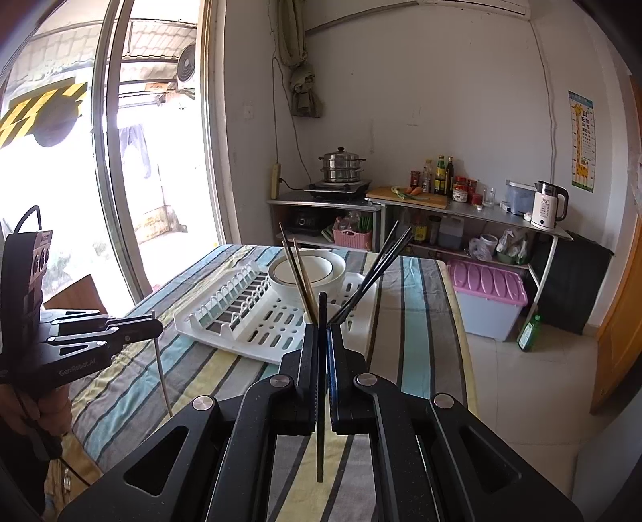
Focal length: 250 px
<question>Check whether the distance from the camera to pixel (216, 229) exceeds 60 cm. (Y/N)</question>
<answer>Y</answer>
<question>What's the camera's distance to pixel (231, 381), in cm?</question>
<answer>33.3 cm</answer>
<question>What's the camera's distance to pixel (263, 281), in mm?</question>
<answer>585 mm</answer>
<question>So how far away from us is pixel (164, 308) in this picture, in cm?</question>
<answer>50.5 cm</answer>
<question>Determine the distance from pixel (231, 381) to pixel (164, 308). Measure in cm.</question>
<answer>30.3 cm</answer>
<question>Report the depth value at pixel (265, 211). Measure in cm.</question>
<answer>154.2 cm</answer>
